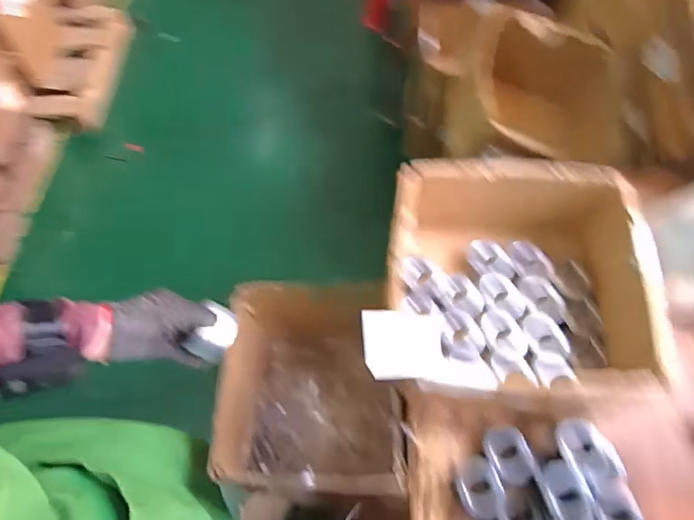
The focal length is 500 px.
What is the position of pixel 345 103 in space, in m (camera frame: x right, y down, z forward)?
(-0.005, -0.692, 2.205)

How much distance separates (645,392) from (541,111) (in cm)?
81.8

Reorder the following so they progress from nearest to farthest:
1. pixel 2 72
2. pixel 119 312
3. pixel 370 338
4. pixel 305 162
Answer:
pixel 119 312 → pixel 370 338 → pixel 2 72 → pixel 305 162

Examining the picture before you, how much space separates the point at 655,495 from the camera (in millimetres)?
704

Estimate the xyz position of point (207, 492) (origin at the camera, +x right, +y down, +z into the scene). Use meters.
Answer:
(-0.223, 0.371, 0.797)

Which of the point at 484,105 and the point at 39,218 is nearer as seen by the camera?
the point at 484,105

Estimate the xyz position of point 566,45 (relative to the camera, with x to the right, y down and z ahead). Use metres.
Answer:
(0.477, -0.467, 1.086)

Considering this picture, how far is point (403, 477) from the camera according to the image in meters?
0.709

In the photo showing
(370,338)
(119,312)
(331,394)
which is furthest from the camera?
(331,394)

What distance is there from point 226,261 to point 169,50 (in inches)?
36.23

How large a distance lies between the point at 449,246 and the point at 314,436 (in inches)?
17.92

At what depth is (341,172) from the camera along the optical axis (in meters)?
2.109

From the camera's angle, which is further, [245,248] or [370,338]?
[245,248]

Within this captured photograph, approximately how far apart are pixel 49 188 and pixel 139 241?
1.162ft

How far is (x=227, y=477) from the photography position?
73.9 cm

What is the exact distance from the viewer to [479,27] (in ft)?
3.824

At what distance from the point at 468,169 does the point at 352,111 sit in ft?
5.184

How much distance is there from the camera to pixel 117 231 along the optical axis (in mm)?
1917

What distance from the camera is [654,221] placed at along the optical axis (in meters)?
0.821

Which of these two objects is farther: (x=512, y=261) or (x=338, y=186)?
(x=338, y=186)

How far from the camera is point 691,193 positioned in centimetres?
79.5

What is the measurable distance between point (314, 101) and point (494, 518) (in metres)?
1.944

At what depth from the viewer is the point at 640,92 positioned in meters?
1.059
